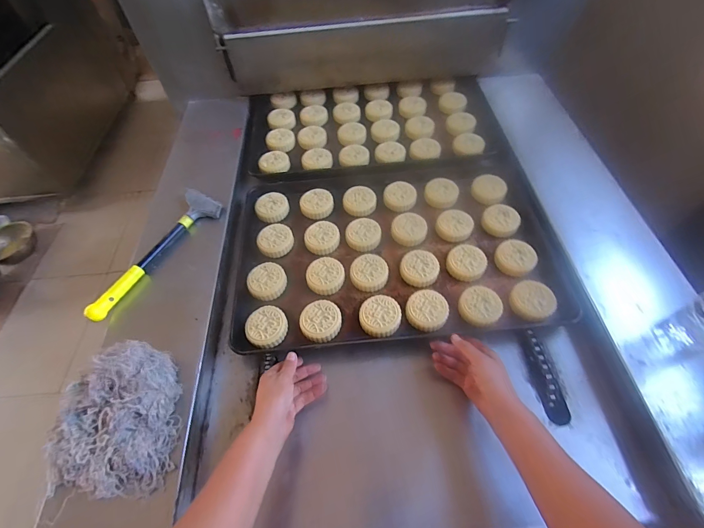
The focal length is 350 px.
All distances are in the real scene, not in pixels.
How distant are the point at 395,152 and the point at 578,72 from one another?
3.897 feet

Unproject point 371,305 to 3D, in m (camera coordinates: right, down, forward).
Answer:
(0.035, 0.072, 0.609)

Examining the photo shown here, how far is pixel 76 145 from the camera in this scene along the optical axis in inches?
79.42

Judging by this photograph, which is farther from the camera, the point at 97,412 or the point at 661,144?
the point at 661,144

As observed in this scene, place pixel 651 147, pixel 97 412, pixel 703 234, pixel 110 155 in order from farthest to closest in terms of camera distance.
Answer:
pixel 110 155 → pixel 651 147 → pixel 703 234 → pixel 97 412

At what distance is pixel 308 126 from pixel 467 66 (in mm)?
464

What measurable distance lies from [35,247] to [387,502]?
2359mm

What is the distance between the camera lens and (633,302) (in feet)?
1.888

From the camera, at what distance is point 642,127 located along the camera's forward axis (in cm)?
130.6

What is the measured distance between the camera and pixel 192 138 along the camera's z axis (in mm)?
893

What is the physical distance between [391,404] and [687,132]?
4.477ft

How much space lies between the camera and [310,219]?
0.762 metres

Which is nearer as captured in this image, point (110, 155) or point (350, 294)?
point (350, 294)

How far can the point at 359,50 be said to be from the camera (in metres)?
0.905

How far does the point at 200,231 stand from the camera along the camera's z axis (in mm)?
727

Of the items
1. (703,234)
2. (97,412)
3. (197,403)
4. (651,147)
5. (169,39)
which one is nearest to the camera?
(97,412)

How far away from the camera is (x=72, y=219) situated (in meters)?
1.983

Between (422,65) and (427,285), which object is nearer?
(427,285)

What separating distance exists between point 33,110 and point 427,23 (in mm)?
2008

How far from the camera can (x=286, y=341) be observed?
1.996 feet

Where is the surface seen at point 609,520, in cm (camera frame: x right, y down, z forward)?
(26.0, 25.9, 35.0)

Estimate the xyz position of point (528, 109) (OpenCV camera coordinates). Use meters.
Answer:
(0.441, -0.386, 0.867)

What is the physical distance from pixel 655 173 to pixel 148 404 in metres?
1.735
